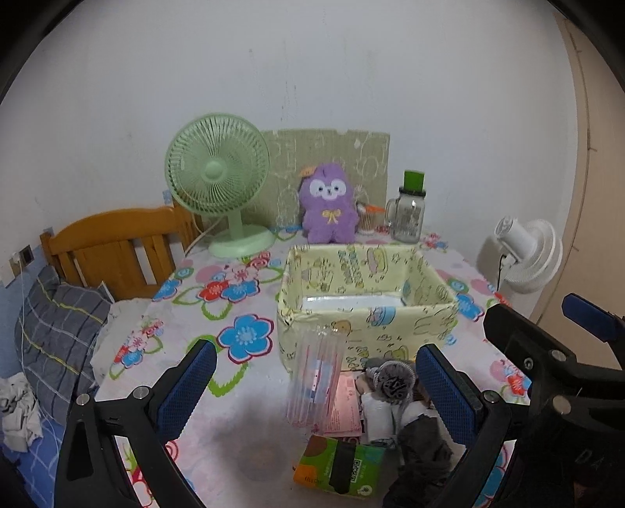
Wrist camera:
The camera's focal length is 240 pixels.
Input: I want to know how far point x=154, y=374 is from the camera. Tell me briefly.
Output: Point x=154, y=374 sits about 10.1 in away.
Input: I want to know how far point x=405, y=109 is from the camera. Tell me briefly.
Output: Point x=405, y=109 sits about 21.5 in away.
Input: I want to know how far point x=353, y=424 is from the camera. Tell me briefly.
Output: Point x=353, y=424 sits about 8.2 in away.
